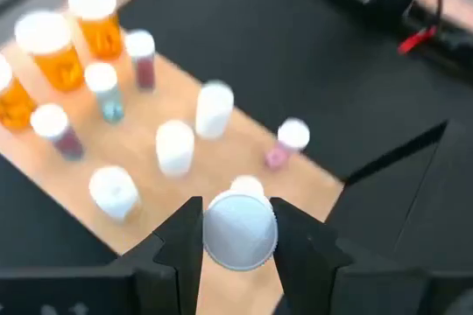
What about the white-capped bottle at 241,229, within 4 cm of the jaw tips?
Yes.
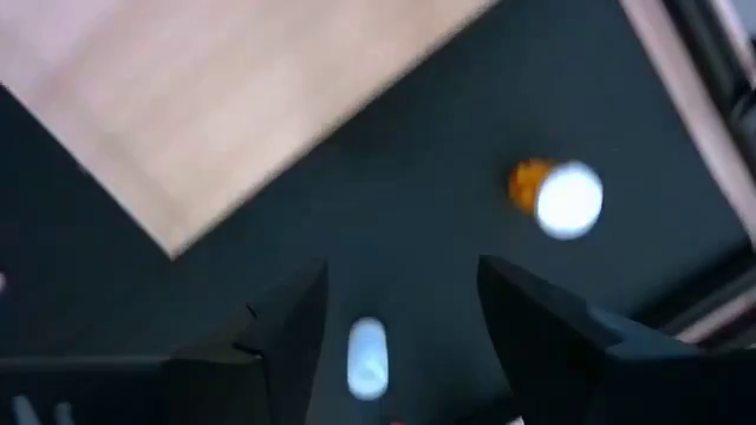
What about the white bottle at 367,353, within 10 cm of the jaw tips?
No.
